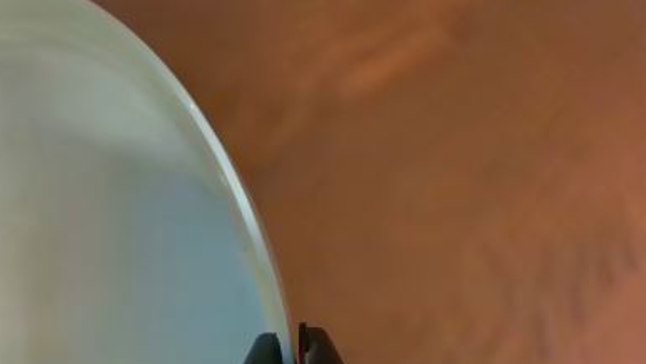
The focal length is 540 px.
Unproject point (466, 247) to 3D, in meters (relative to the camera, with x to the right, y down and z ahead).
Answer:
(0.080, 0.037, 0.312)

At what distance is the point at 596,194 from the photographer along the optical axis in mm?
348

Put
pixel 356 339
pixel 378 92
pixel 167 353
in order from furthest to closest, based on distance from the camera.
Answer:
pixel 378 92
pixel 356 339
pixel 167 353

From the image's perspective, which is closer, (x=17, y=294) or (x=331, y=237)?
(x=17, y=294)

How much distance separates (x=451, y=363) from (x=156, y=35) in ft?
0.798

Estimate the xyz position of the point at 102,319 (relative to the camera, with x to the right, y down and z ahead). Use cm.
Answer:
(-5.1, 3.2, 12.0)

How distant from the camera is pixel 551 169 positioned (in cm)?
34.6

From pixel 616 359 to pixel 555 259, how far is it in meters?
0.061

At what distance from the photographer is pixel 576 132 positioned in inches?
14.24

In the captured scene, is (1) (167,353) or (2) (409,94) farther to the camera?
(2) (409,94)

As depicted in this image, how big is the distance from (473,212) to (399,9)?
14.3 centimetres

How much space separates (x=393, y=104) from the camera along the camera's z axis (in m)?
0.334

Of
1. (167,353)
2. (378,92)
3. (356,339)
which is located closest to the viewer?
(167,353)

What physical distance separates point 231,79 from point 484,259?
0.177m

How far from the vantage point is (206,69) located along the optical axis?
31.0 cm

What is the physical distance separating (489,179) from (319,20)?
14.3 cm

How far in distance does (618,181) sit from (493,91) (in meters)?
0.096

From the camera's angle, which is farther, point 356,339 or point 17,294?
point 356,339

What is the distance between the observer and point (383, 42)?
349 mm

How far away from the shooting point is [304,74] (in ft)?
1.069

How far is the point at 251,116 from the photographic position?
0.307 metres

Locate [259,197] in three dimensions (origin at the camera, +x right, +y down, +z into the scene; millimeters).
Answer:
(-35, 8, 290)

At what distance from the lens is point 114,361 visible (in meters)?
0.120
